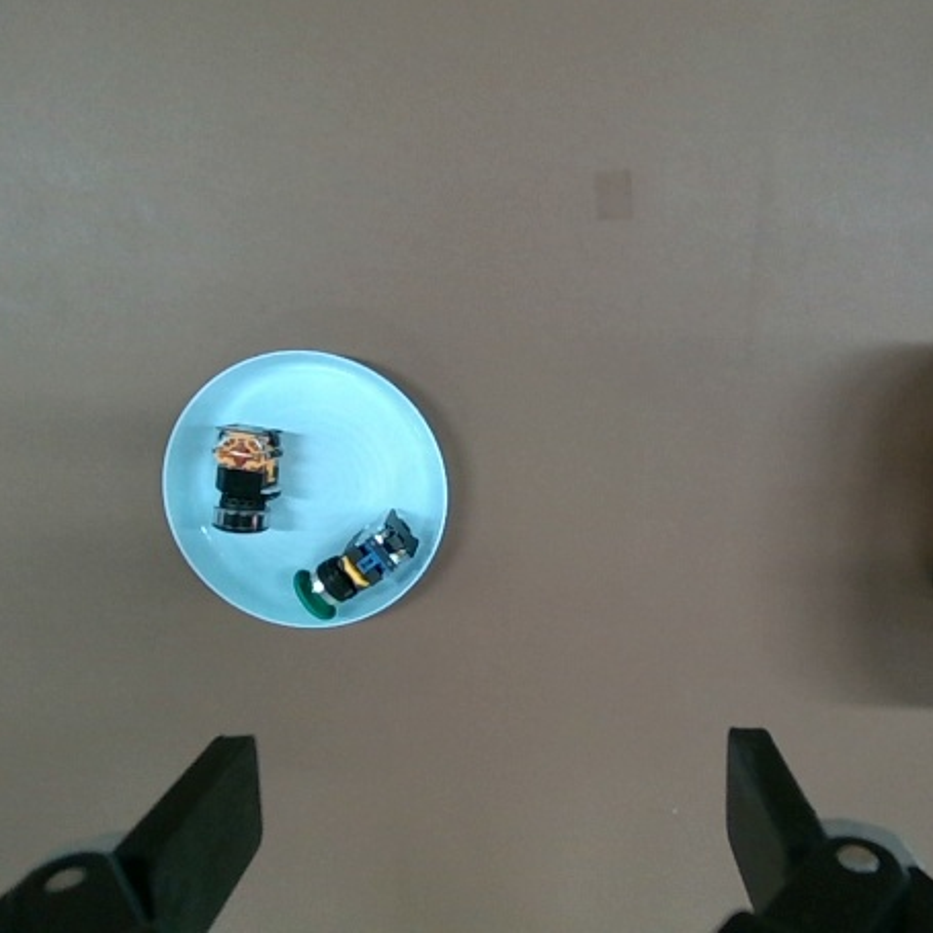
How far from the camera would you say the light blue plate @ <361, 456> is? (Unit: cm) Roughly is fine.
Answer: 53 centimeters
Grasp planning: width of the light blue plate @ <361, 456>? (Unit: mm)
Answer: 185 millimeters
